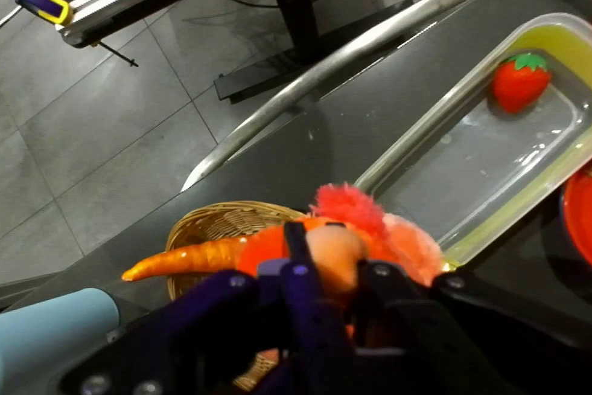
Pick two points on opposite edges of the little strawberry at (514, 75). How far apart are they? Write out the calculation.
Actual size ≈ 4.4 cm
Edge pixels: (501, 62), (537, 98)
Size in pixels = √((537 - 501)² + (98 - 62)²) = 51 px
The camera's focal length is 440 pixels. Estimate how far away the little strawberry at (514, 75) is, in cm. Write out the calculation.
Depth = focal length · actual size / size in pixels = 440 · 4.4 / 51 = 38.0 cm
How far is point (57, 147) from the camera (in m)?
1.581
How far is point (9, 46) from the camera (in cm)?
163.5
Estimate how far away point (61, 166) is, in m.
1.576
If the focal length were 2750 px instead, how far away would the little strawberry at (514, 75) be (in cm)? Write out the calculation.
Depth = focal length · actual size / size in pixels = 2750 · 4.4 / 51 = 237.3 cm
